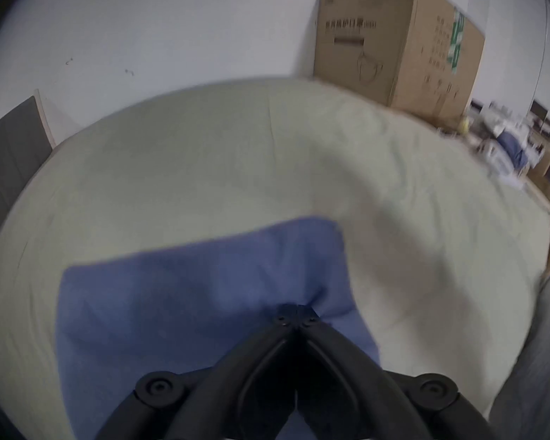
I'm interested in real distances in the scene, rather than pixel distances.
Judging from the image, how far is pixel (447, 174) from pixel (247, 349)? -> The segment joining pixel (447, 174) and pixel (247, 349) has a length of 38.8 cm.
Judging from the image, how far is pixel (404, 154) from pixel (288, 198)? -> The segment joining pixel (404, 154) and pixel (288, 198) has a length of 23.9 cm.
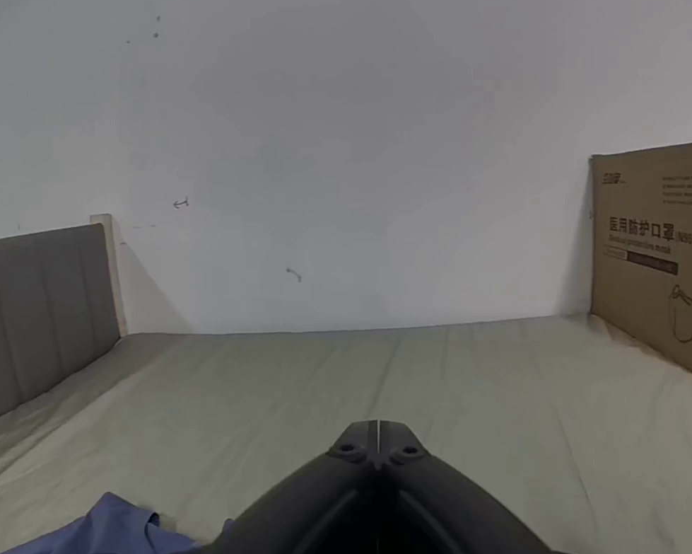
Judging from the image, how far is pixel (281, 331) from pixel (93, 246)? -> The segment joining pixel (281, 331) and pixel (93, 246) has a length of 61.8 cm.
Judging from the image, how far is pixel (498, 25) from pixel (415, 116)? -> The segment joining pixel (498, 25) and pixel (415, 116) has a length of 39.3 cm.
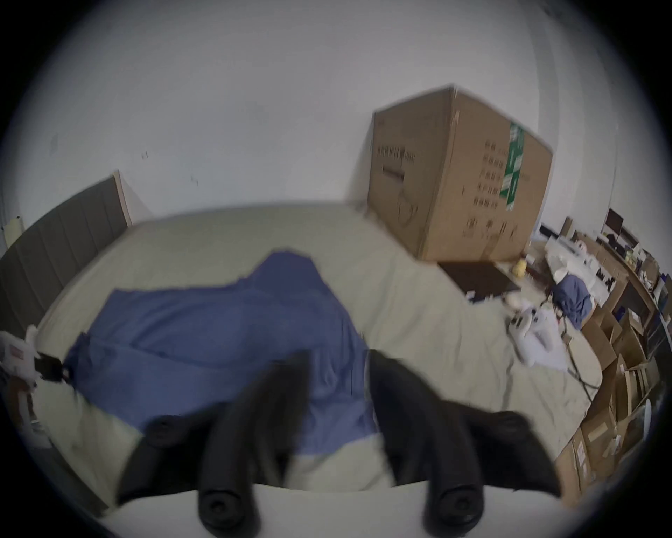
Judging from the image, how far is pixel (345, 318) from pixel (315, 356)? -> The segment joining pixel (345, 318) and pixel (315, 356) has a length of 9.3 cm.
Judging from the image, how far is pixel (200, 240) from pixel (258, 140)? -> The segment joining pixel (200, 240) and pixel (258, 140) has a length of 55.4 cm.
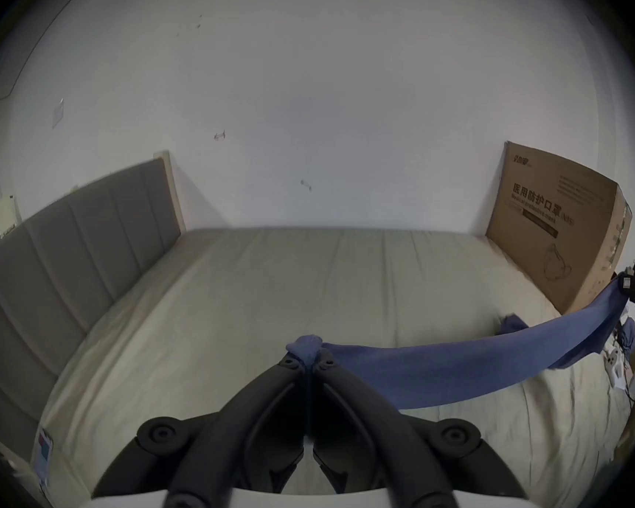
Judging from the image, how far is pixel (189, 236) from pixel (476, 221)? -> The segment joining pixel (189, 236) and pixel (476, 221) has a length of 134.0 cm.
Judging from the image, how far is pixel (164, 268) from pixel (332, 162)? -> The segment joining pixel (164, 268) and pixel (332, 162) has a length of 71.2 cm.
